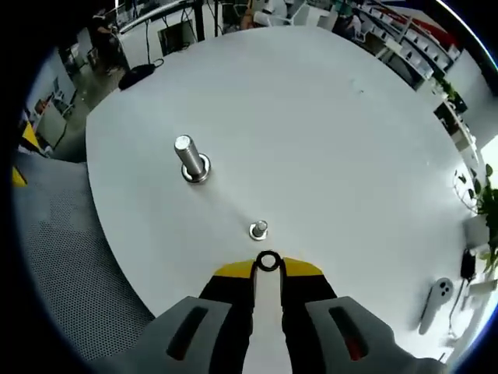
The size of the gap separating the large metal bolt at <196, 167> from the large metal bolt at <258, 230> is 3 inches.
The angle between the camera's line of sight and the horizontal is 69 degrees.
